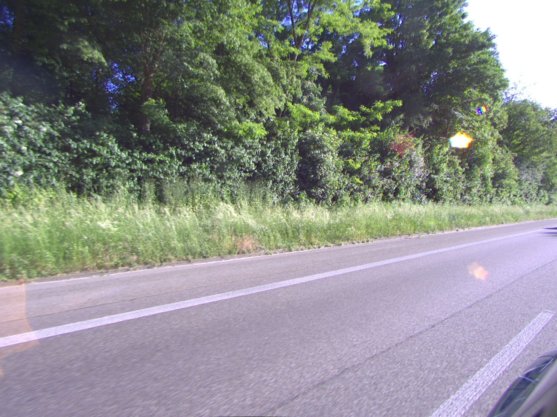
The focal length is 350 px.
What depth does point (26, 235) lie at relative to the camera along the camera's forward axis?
6364 millimetres

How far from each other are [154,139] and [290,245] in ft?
20.6

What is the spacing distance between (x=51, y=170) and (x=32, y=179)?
1970 mm

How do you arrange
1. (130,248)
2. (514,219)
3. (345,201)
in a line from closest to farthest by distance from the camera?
(130,248) < (345,201) < (514,219)

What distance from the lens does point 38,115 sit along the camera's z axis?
10.6 metres

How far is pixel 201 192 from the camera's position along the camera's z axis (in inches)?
527

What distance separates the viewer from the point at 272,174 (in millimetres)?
16200

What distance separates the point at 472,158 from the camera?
3422 centimetres

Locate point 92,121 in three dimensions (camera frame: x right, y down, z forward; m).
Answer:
(-6.68, -3.00, 11.92)

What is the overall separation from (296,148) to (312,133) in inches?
69.0

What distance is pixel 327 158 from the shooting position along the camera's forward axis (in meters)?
18.5

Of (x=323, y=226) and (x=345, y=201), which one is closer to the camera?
(x=323, y=226)

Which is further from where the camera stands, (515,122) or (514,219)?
(515,122)

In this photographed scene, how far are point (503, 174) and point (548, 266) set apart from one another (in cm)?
3672

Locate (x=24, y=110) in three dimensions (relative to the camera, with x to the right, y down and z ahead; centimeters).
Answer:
(-753, -279, 966)

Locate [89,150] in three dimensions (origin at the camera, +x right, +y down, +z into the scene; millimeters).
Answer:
(-6370, -1869, 11205)

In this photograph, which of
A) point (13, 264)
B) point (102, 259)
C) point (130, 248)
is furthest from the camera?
point (130, 248)

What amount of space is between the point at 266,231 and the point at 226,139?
576cm

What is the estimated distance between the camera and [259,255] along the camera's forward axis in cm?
998

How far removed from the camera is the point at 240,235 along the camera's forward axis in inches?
407

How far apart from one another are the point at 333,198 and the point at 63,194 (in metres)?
14.6

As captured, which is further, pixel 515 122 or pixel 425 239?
pixel 515 122

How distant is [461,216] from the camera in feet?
70.8
